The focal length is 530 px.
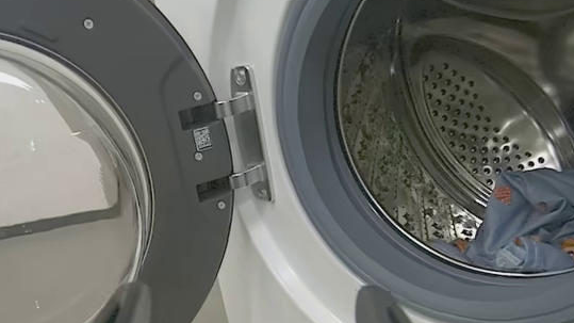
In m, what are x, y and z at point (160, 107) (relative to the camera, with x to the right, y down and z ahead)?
(-0.113, -0.048, 0.467)

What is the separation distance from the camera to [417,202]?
0.707 meters

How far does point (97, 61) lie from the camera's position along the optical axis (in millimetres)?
433

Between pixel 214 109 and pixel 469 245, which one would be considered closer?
pixel 214 109

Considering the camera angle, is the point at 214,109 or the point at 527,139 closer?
the point at 214,109

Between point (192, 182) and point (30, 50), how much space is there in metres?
0.180

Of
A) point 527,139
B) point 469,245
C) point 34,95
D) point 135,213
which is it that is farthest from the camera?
point 527,139

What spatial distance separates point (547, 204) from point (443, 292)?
0.155 metres

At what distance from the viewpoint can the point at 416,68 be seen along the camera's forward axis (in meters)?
0.737

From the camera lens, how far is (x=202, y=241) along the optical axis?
0.513 meters

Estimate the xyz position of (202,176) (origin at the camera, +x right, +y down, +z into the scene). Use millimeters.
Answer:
(-81, 15, 500)

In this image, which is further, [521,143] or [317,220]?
[521,143]

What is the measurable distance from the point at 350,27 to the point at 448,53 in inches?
9.82

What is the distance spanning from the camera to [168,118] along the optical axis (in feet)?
1.552

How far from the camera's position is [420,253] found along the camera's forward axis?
0.522 metres

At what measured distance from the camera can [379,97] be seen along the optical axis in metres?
0.738

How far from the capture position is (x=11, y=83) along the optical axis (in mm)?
391

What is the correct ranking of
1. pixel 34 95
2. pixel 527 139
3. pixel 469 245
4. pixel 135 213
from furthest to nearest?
pixel 527 139, pixel 469 245, pixel 135 213, pixel 34 95

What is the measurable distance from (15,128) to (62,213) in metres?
0.081

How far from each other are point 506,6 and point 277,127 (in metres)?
0.334

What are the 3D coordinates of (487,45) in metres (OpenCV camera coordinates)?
(0.242, -0.139, 0.674)

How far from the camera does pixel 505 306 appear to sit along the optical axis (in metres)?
0.414

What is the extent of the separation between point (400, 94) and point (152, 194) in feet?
1.359
